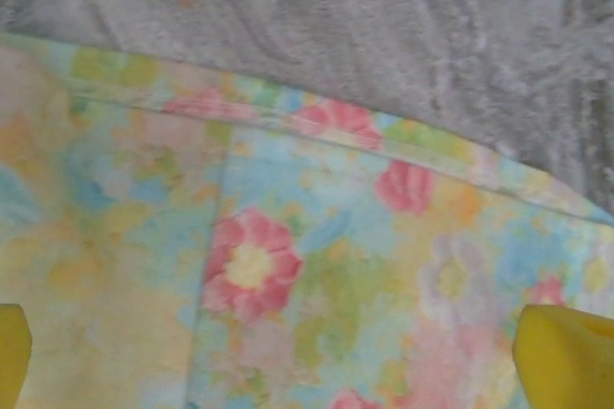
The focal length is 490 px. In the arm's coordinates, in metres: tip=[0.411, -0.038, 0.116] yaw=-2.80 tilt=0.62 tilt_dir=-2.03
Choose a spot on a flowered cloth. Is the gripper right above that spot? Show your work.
Flowered cloth: pixel (242, 260)
Going straight down, the gripper lands at: (150, 235)
Error right in the picture: about 0.038 m
Error up in the picture: about -0.013 m
Picture right, in the arm's axes = (cos(yaw), sin(yaw)) = (cos(-2.80), sin(-2.80)) = (-0.942, -0.335)
Picture up, in the arm's axes = (-sin(yaw), cos(yaw)) = (0.335, -0.942)
Move = error right * picture right + error up * picture up = 0.038 * (-0.942, -0.335) + (-0.013) * (0.335, -0.942) = (-0.040, 0.000) m
Target = tip + move = (0.411, -0.038) + (-0.040, 0.000) = (0.371, -0.038) m
Length of the move = sqrt((-0.040)^2 + 0.000^2) = 0.040 m
Lined up (within 0.02 m)? 0.040 >= 0.02, so no
